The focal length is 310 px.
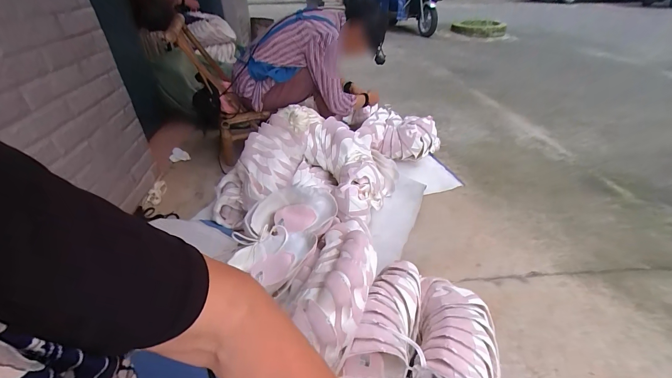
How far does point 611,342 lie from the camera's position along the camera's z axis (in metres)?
0.806

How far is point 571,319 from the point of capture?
2.839ft

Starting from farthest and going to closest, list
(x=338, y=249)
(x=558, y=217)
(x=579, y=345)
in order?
(x=558, y=217), (x=579, y=345), (x=338, y=249)

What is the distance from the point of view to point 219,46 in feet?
7.013

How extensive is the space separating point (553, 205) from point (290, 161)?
3.540 feet

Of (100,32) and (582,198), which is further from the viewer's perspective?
(582,198)

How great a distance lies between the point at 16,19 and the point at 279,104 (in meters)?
0.802

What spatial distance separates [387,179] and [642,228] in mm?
985

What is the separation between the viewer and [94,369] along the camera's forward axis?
7.35 inches

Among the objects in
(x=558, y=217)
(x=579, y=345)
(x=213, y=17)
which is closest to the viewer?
(x=579, y=345)

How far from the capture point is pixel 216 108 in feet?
4.389

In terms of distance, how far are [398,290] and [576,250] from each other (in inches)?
30.11

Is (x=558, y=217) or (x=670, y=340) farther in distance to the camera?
(x=558, y=217)

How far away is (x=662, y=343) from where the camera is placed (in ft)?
2.650

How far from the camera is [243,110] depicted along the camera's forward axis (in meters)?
1.356

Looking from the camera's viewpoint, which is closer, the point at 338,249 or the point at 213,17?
the point at 338,249

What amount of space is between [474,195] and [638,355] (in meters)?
0.681

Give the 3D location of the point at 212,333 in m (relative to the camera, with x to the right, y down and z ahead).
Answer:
(-0.095, 0.110, 0.239)

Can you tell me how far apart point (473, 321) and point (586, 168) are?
1.254m

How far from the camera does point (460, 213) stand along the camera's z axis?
4.025ft

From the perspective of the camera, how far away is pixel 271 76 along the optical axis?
1291 millimetres

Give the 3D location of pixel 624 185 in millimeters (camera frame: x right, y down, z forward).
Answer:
(1283, -18, 1391)

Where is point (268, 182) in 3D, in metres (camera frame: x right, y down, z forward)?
(-0.226, -0.022, 1.045)
